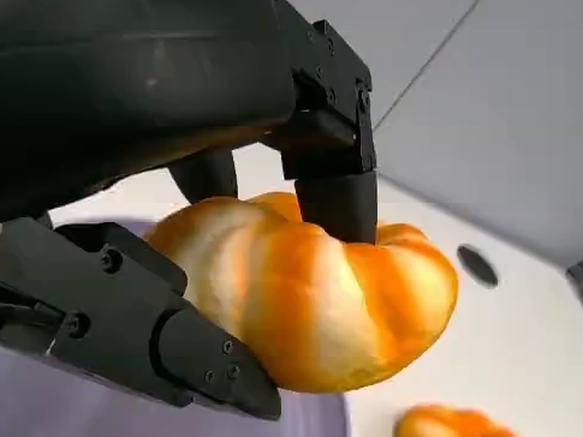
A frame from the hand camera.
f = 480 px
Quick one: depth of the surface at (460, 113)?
roughly 417 mm
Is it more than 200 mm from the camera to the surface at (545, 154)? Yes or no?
yes
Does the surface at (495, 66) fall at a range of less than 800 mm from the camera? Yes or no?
yes
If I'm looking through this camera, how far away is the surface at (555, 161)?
roughly 438 mm
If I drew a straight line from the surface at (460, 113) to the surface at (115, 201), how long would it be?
roughly 295 mm
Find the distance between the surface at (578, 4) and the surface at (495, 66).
roughly 68 mm
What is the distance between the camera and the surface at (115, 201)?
roughly 302 mm
